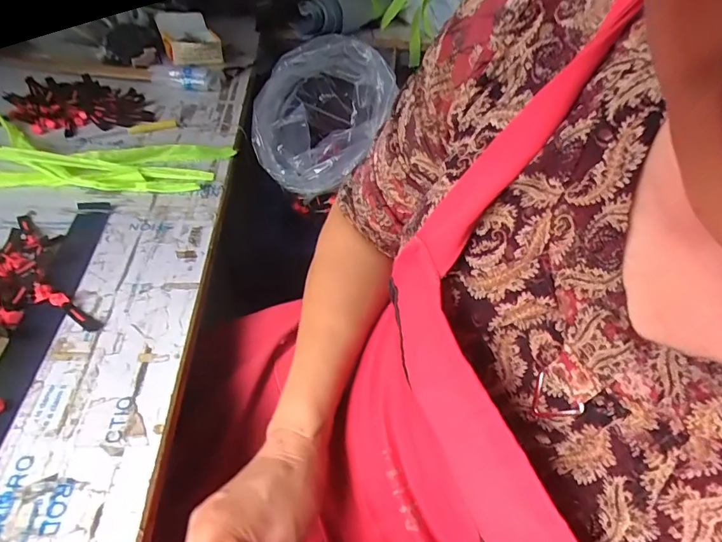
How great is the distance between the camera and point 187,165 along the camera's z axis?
2.166 ft

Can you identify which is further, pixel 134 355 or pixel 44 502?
pixel 134 355

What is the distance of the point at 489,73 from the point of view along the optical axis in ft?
0.76

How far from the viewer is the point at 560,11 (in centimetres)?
20.4

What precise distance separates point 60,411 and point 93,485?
7.9 centimetres

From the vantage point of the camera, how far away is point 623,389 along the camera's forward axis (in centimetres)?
19.0

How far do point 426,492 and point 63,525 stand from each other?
269 millimetres

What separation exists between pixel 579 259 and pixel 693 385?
6.5cm

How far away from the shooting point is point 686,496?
0.17 meters

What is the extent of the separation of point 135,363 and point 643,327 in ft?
1.37

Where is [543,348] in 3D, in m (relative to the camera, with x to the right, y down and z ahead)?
(0.087, 0.037, 0.218)

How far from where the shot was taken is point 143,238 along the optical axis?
555mm

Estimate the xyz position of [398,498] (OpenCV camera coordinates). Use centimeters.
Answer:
(2.4, 14.6, 29.5)

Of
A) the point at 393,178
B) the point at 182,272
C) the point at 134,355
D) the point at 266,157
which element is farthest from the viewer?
the point at 266,157

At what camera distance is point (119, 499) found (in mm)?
353

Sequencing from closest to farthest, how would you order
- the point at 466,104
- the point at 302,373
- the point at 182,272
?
the point at 466,104 < the point at 302,373 < the point at 182,272

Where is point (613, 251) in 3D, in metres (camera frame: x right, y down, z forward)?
(0.108, -0.008, 0.196)

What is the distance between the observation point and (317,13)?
107.6 centimetres

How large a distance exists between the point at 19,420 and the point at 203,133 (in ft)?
1.63

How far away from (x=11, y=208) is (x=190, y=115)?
1.087 ft

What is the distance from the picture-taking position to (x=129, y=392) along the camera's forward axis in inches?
16.32

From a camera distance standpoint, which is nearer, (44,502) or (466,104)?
(466,104)

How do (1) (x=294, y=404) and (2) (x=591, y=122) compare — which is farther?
(1) (x=294, y=404)
